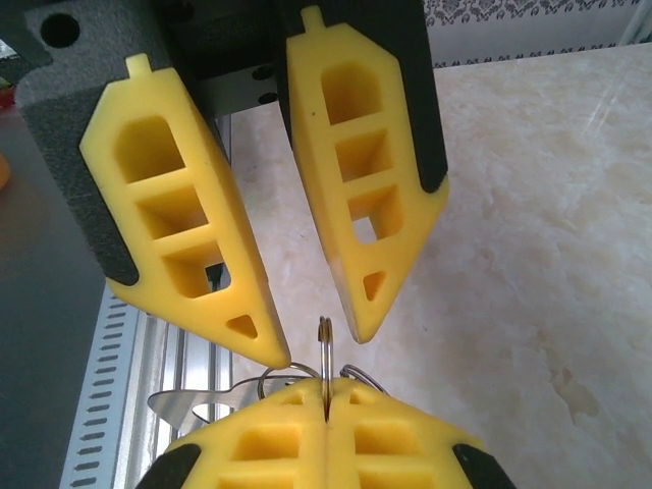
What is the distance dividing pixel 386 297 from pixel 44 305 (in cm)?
42.7

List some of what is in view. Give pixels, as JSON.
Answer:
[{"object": "keyring", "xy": [325, 351]}, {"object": "flat silvery metal tongue", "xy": [188, 402]}]

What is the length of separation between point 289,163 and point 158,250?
0.446m

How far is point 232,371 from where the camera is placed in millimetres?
347

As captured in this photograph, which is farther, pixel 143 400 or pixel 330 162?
pixel 143 400

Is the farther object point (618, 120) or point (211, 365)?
point (618, 120)

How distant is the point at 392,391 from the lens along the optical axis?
0.331m

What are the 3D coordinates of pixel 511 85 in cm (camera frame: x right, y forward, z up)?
(28.0, 59.9, 24.7)

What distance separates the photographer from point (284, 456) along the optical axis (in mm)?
72

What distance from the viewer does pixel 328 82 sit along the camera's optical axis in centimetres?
7.7

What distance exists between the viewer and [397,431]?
0.071 metres

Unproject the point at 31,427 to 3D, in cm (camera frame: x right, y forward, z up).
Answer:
(-24.1, 32.4, -14.6)

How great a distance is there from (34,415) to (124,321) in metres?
0.100

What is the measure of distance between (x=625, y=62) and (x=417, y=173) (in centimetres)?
75.7

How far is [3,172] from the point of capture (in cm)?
49.3

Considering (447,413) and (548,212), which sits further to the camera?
(548,212)

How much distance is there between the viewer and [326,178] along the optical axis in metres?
0.078

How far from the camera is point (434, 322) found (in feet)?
1.205
